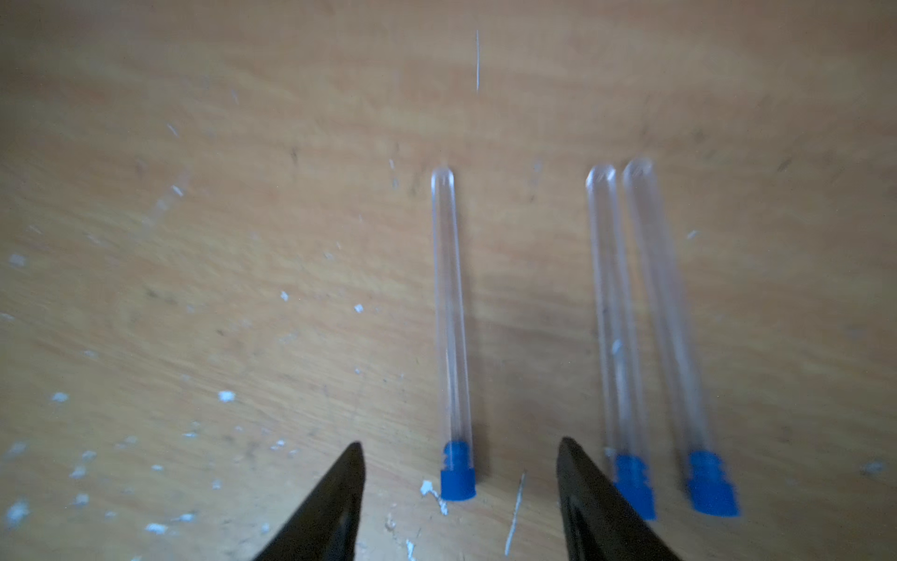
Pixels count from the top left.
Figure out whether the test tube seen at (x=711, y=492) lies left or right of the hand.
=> Right.
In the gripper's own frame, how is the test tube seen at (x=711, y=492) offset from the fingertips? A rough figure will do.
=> Right 10 centimeters / down 4 centimeters / forward 2 centimeters.
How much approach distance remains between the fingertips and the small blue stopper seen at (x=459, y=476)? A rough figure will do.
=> 3 centimeters.
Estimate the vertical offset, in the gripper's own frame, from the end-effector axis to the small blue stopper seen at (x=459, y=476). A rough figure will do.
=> Down 5 centimeters.
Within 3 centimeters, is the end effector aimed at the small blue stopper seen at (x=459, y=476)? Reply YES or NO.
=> NO.
